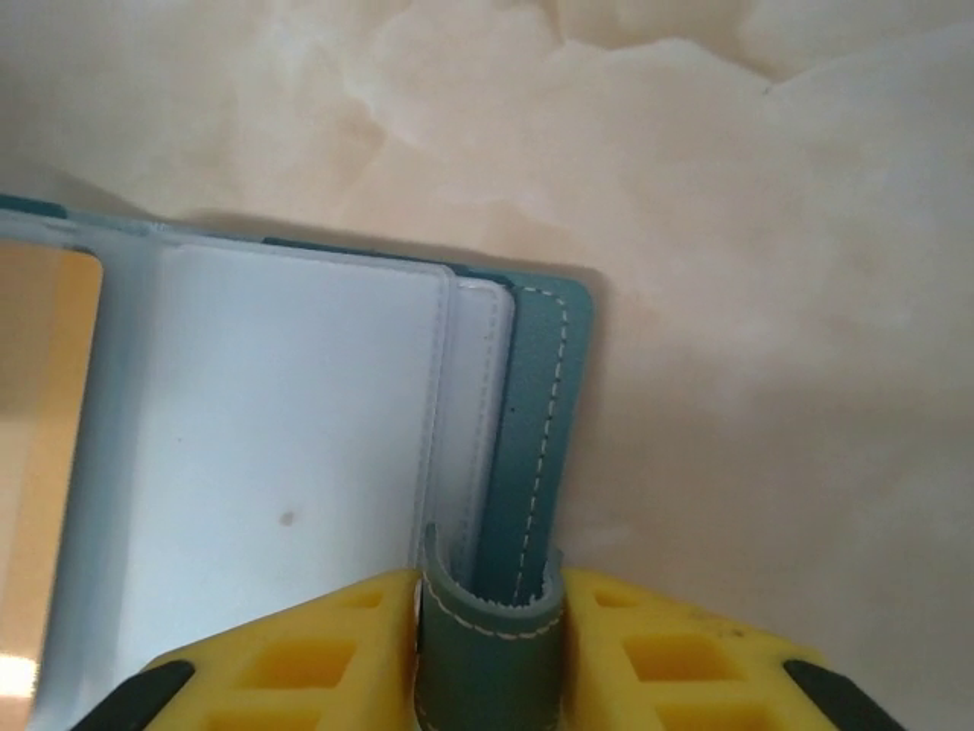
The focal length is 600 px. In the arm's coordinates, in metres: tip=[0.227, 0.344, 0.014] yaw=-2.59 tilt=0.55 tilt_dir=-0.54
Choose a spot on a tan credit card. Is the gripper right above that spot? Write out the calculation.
Tan credit card: at (49, 285)
Spot straight below the gripper: (491, 598)
Error right in the picture ≈ -0.078 m
Error up in the picture ≈ 0.051 m
Picture right, in the arm's axes = (cos(yaw), sin(yaw)) = (cos(-2.59), sin(-2.59)) = (-0.852, -0.524)
Picture up, in the arm's axes = (-sin(yaw), cos(yaw)) = (0.524, -0.852)
Move = error right × picture right + error up × picture up = -0.078 × (-0.852, -0.524) + 0.051 × (0.524, -0.852) = (0.093, -0.003) m
Goal = tip + move = (0.227, 0.344) + (0.093, -0.003) = (0.320, 0.341) m
Distance to move = √(0.093² + (-0.003)²) = 0.093 m
Lined up (within 0.02 m)? 0.093 ≥ 0.02, so no
